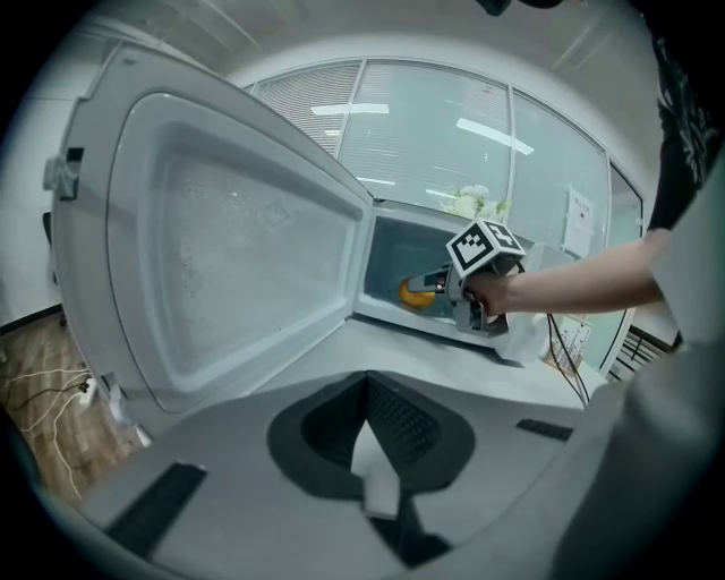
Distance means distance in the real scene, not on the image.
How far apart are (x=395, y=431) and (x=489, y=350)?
38.6cm

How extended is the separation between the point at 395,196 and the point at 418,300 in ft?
2.630

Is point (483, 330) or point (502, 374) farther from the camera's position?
point (502, 374)

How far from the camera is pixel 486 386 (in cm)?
21.9

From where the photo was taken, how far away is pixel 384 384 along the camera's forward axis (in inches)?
3.47

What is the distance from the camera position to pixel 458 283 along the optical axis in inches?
8.93

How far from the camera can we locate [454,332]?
329mm

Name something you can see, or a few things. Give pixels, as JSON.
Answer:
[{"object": "food", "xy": [414, 296]}]

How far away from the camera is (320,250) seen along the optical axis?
0.210 meters

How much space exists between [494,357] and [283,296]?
423 millimetres

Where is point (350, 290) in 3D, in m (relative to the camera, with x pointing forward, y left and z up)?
(0.322, 0.025, -0.003)

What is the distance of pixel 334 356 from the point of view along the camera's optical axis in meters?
0.242

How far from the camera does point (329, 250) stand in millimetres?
229

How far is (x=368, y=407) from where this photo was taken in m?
0.098

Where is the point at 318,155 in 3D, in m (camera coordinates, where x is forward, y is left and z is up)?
(0.138, 0.044, 0.129)

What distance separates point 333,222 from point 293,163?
0.103 metres

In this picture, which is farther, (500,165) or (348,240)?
(500,165)
